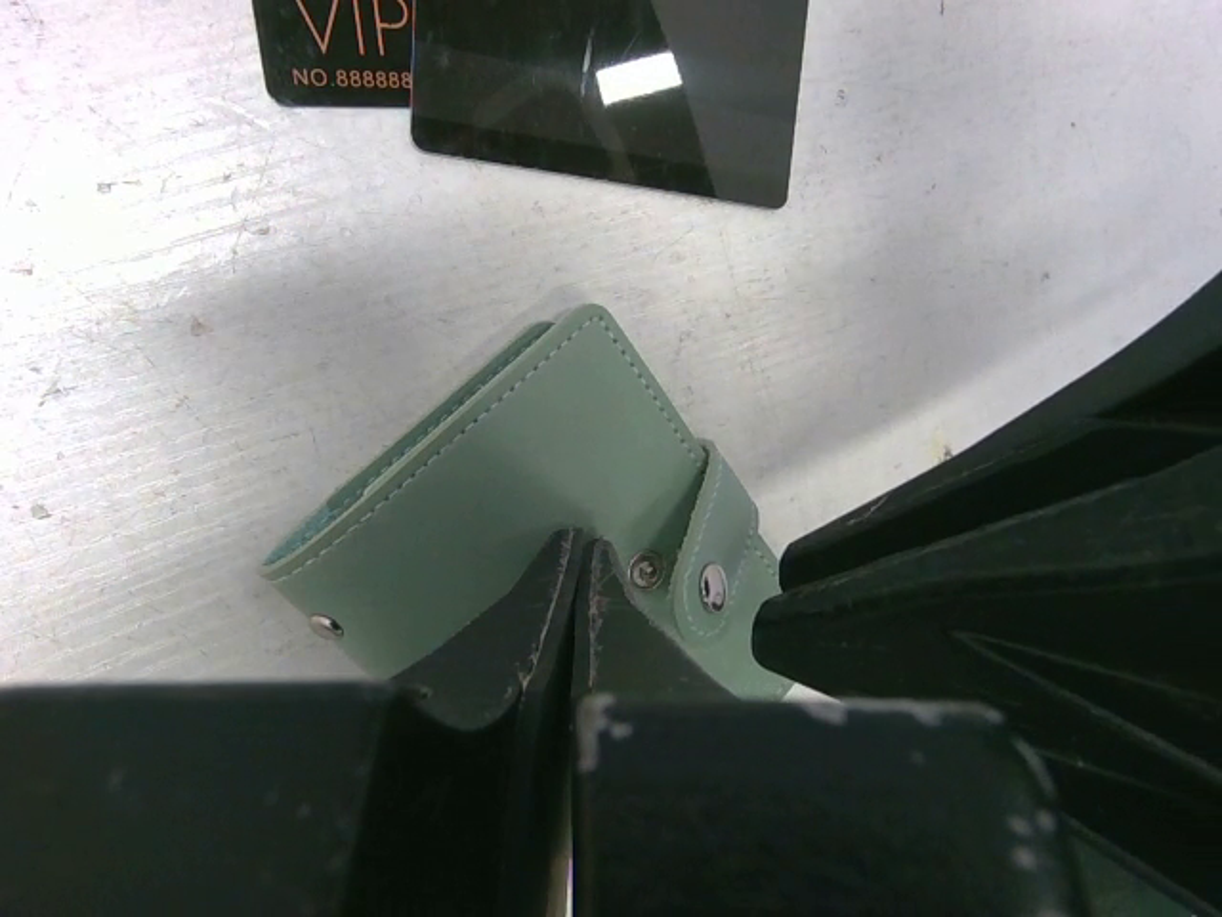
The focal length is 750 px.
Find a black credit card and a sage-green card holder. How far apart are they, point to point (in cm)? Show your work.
Black credit card: at (333, 52), depth ≈ 12.8 cm
Sage-green card holder: at (562, 438), depth ≈ 14.7 cm
Gap in the image plane ≈ 7.6 cm
Depth gap = 14.7 - 12.8 = 1.9 cm
Distance = √(gap in the image plane² + depth gap²) = √(7.6² + 1.9²) = 7.8 cm
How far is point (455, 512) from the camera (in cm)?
14.1
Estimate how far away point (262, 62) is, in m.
0.124
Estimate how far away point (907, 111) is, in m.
0.183
